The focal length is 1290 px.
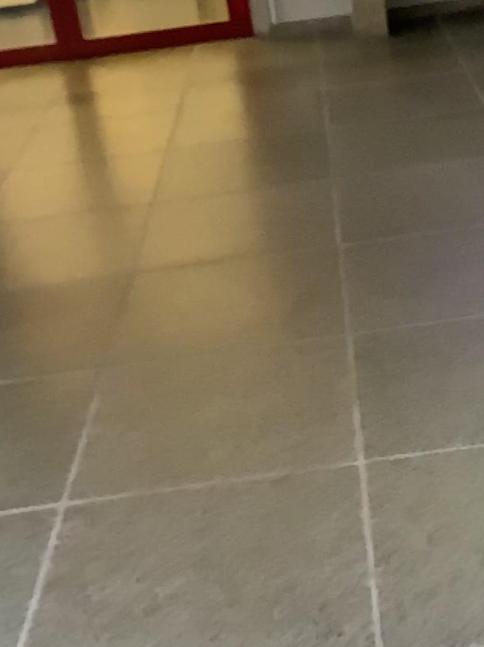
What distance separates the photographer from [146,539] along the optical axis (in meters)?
2.85

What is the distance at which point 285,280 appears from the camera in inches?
157

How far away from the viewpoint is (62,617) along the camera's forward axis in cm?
265

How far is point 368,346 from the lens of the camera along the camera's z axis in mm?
3498

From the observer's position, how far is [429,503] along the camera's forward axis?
279 cm

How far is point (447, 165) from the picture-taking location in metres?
4.73

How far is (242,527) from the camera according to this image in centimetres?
284

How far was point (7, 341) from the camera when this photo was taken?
391 centimetres
